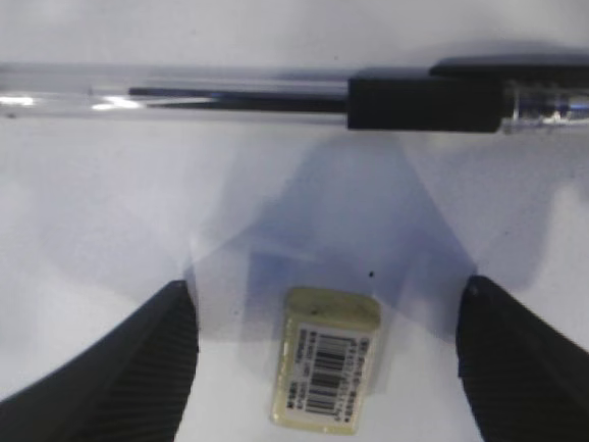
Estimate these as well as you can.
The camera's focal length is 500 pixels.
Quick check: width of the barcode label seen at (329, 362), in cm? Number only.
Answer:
1.6
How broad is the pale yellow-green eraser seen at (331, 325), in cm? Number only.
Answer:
2.1
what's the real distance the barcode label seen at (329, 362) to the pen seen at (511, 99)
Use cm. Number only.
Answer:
6.9
